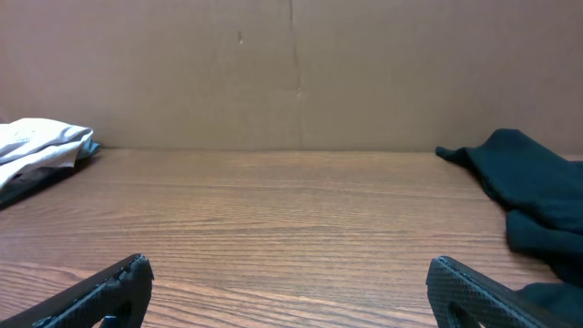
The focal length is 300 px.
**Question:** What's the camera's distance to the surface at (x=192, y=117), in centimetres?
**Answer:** About 65.9 centimeters

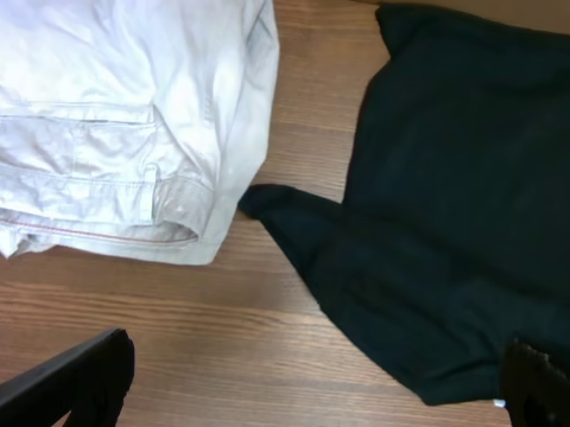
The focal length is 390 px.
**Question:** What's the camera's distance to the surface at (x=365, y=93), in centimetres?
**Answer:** About 45.3 centimeters

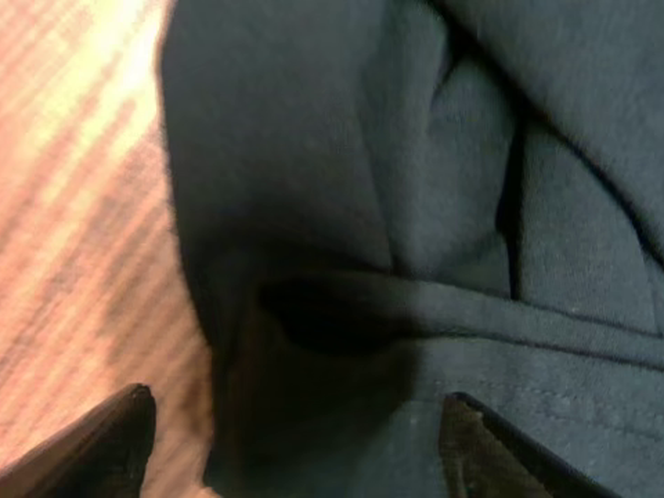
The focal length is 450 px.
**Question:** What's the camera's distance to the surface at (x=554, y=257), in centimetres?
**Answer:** About 12.0 centimeters

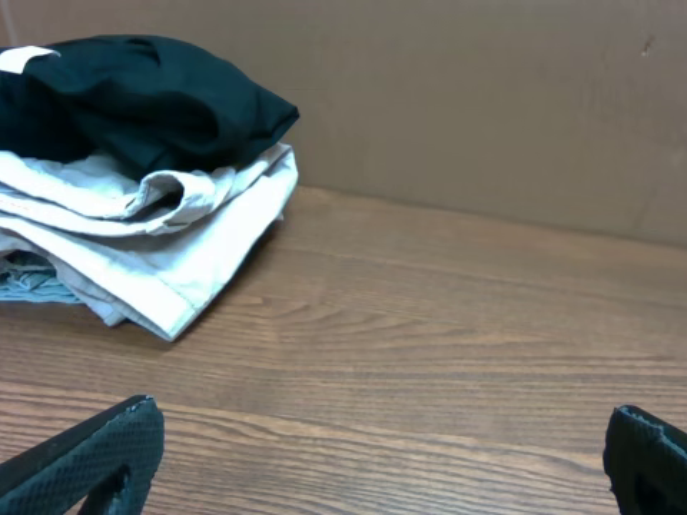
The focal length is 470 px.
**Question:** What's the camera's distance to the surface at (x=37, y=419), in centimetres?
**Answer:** About 28.3 centimeters

